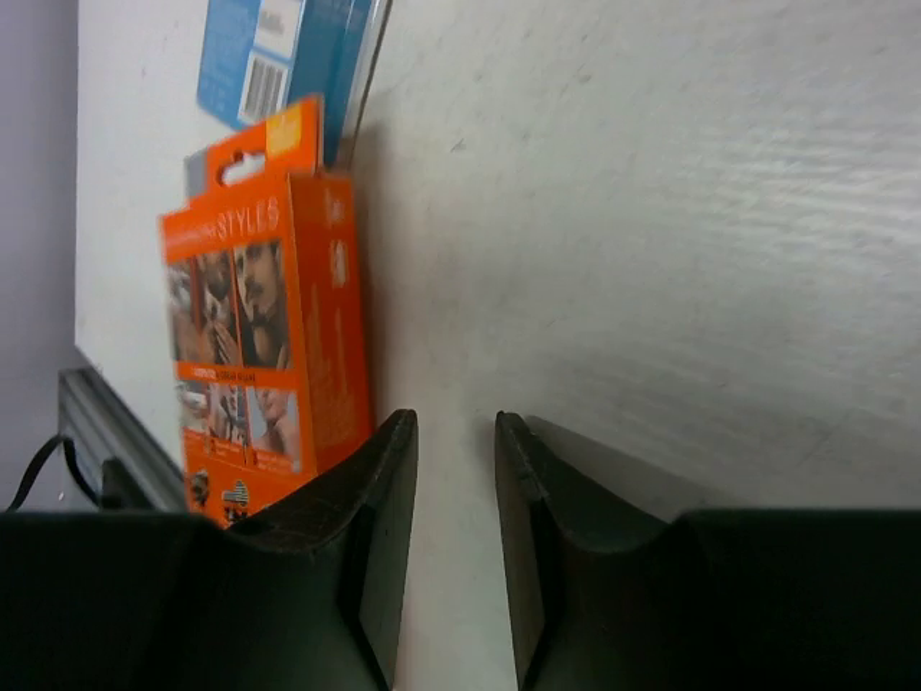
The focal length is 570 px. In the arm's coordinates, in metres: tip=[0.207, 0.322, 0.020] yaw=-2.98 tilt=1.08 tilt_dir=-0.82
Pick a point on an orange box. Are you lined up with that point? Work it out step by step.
Orange box: at (261, 255)
Where the gripper would land if it went straight down: (482, 409)
Error right in the image ≈ -0.057 m
Error up in the image ≈ 0.044 m
Image right, in the arm's axes = (cos(yaw), sin(yaw)) = (cos(-2.98), sin(-2.98)) = (-0.987, -0.161)
Image up, in the arm's axes = (-sin(yaw), cos(yaw)) = (0.161, -0.987)
Move = error right × image right + error up × image up = -0.057 × (-0.987, -0.161) + 0.044 × (0.161, -0.987) = (0.063, -0.034) m
New position = tip + move = (0.207, 0.322) + (0.063, -0.034) = (0.270, 0.288) m
Length of the move = √(0.063² + (-0.034)²) = 0.072 m
Lined up (within 0.02 m)? 0.072 ≥ 0.02, so no
